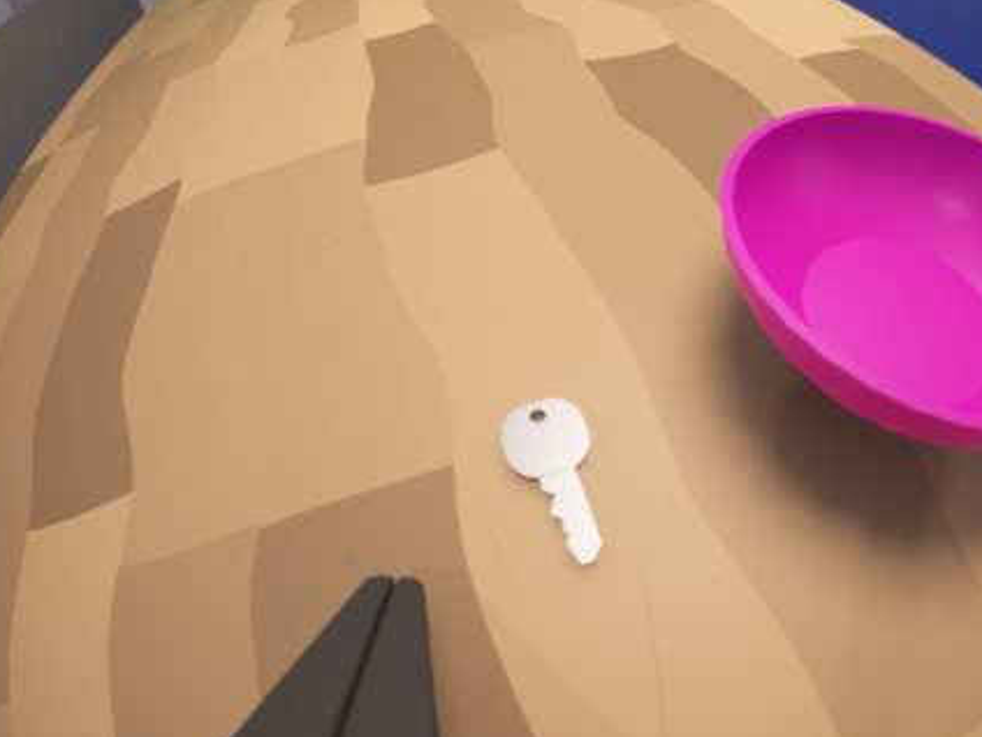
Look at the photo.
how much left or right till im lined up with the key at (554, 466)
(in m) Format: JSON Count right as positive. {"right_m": 0.032}
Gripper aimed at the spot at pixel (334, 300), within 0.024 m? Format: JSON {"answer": false}
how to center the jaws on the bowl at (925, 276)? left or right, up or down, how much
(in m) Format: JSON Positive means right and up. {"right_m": 0.143, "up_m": 0.050}
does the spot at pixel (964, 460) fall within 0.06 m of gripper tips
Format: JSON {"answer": false}
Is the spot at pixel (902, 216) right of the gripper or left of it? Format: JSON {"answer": "right"}
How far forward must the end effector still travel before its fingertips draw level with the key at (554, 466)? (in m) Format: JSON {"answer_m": 0.027}
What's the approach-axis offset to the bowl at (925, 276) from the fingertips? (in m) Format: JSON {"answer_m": 0.064}
